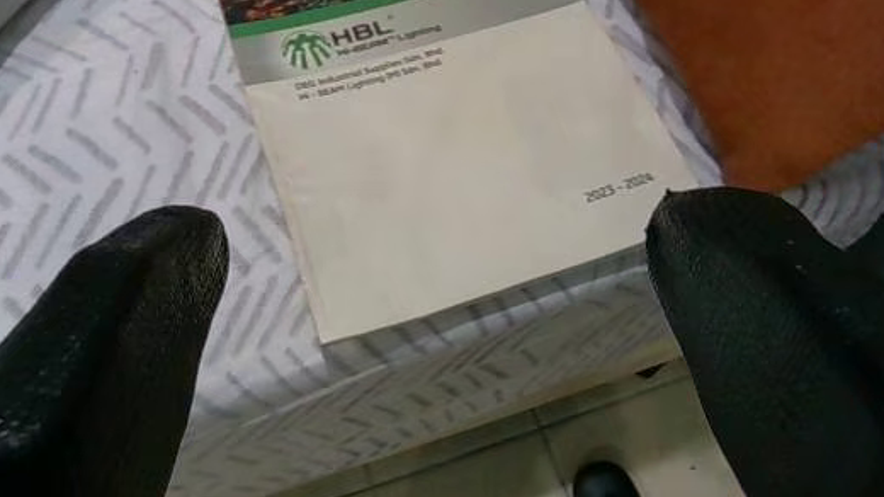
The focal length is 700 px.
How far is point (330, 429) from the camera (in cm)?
37.9
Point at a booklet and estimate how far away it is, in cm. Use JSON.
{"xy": [468, 148], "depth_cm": 35.3}
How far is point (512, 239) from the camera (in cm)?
33.3
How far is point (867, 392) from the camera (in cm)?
5.8
